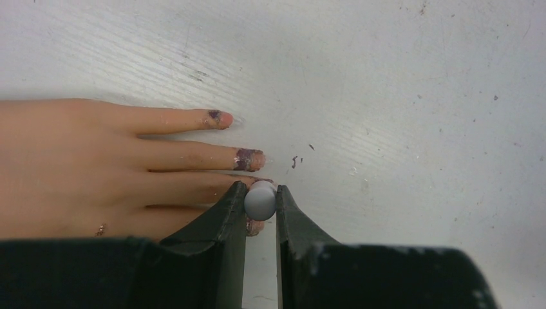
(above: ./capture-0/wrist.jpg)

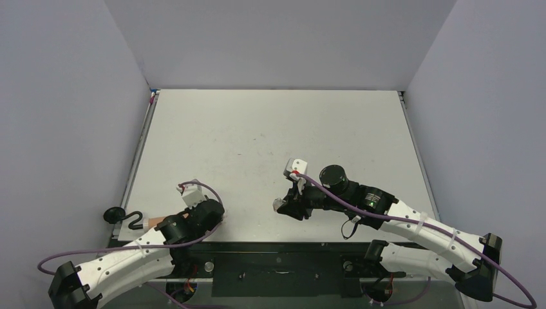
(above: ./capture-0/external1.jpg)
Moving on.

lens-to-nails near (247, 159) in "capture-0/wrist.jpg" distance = 16.6 centimeters
